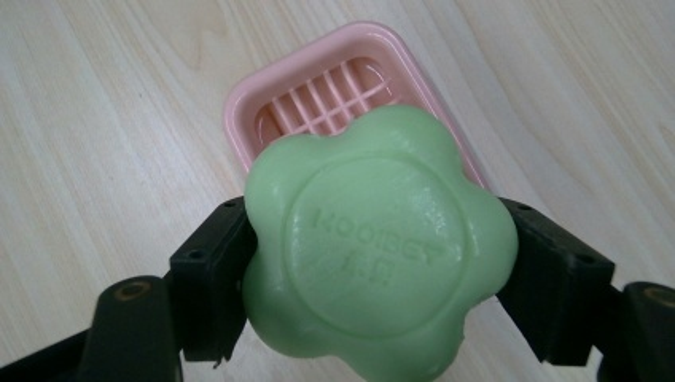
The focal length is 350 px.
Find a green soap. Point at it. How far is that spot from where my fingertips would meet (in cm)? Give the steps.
Where the fingertips would meet: at (364, 210), depth ~ 11.2 cm
Green soap: at (387, 241), depth ~ 7.0 cm
Forward = object depth - fingertip depth = 7.0 - 11.2 = -4.2 cm
Right of the fingertips ~ 0.1 cm
Down from the fingertips ~ 0.4 cm
Total distance = sqrt(forward**2 + right**2 + down**2) = sqrt((-4.2)**2 + 0.1**2 + 0.4**2) = 4.2 cm
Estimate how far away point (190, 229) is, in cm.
17.4
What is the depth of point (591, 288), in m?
0.07
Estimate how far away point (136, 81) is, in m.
0.18
